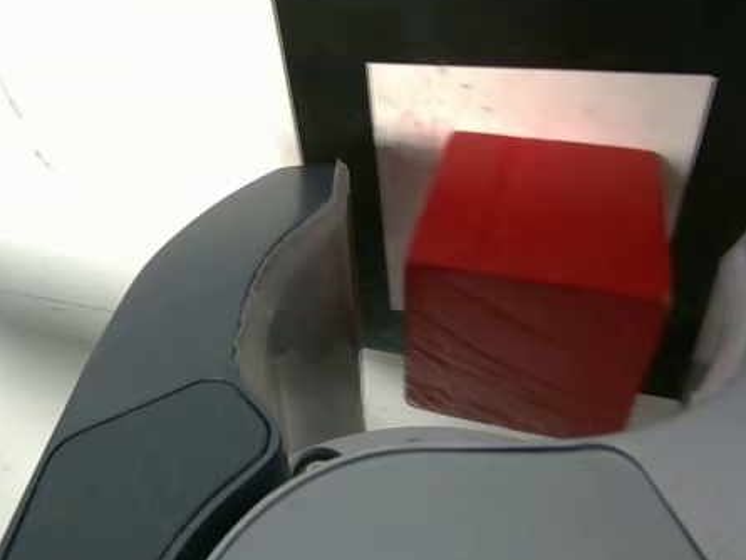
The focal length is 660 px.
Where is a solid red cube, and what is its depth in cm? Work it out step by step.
Position in the image: (538, 272)
Edges: (407, 274), (667, 300)
Size in the image = √((667 - 407)² + (300 - 274)²) = 261 px
True size ≈ 3.9 cm
Depth = focal length · true size / size in the image = 660 · 3.9 / 261 = 9.9 cm
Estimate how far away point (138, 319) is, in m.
0.086
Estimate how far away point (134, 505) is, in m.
0.064
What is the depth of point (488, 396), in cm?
11.8
